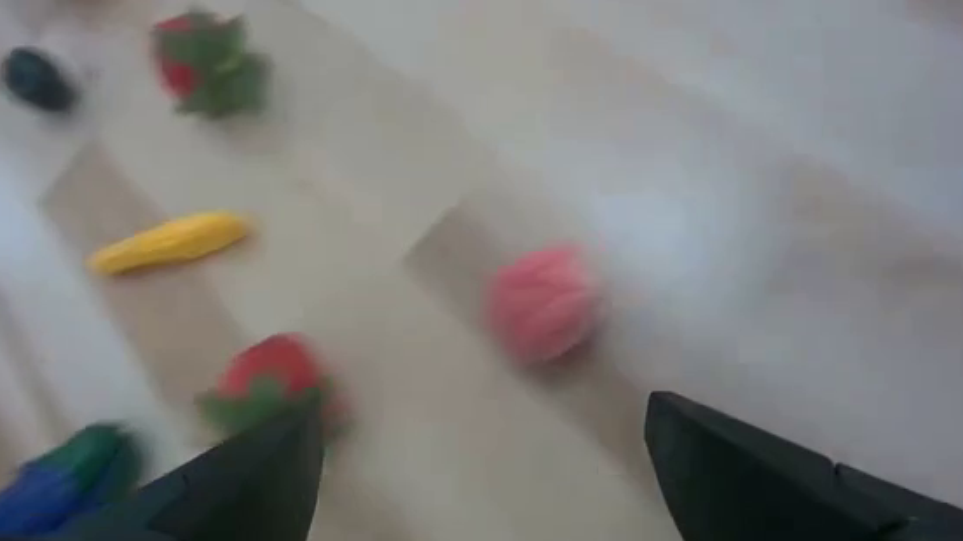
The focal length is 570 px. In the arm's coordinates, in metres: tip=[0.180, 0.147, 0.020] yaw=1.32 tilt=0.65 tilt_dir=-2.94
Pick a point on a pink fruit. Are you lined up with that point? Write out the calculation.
Pink fruit: at (539, 304)
Where the gripper would land if lowered vertically: (525, 423)
Offset right in the picture ~ 0.008 m
Offset up in the picture ~ 0.026 m
Picture right, in the arm's axes = (cos(yaw), sin(yaw)) = (cos(1.32), sin(1.32)) = (0.248, 0.969)
Picture up, in the arm's axes = (-sin(yaw), cos(yaw)) = (-0.969, 0.248)
Move = offset right * picture right + offset up * picture up = 0.008 * (0.248, 0.969) + 0.026 * (-0.969, 0.248) = (-0.023, 0.014) m
New position = tip + move = (0.180, 0.147) + (-0.023, 0.014) = (0.157, 0.161) m
Length of the move = sqrt((-0.023)**2 + 0.014**2) = 0.027 m
Lined up (within 0.02 m)? 0.027 >= 0.02, so no
